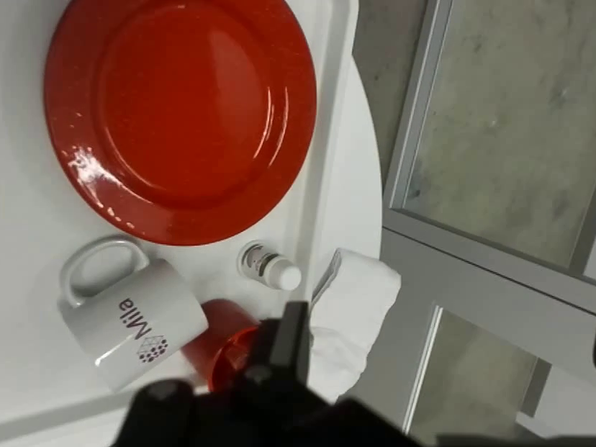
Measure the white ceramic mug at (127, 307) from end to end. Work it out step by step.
Real span ≈ 12.0 cm
Endpoints: (86, 246), (163, 359)
Span in pixels = √((163 − 86)² + (359 − 246)²) = 137 px
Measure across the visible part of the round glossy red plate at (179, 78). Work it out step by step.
Real span ≈ 24.6 cm
Endpoints: (47, 122), (314, 122)
Span in pixels = 314 − 47 = 267 px
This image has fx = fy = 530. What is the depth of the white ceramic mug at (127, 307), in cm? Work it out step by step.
Depth = focal length × real span ÷ span in pixels = 530 × 12.0 ÷ 137 = 46.4 cm
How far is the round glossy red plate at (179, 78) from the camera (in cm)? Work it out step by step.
Depth = focal length × real span ÷ span in pixels = 530 × 24.6 ÷ 267 = 48.8 cm
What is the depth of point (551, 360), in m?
1.424
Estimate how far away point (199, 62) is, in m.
0.467
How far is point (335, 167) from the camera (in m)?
0.623
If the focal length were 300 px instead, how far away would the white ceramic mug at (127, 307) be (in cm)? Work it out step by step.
Depth = focal length × real span ÷ span in pixels = 300 × 12.0 ÷ 137 = 26.3 cm
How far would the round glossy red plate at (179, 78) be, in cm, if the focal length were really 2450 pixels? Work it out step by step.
Depth = focal length × real span ÷ span in pixels = 2450 × 24.6 ÷ 267 = 225.7 cm
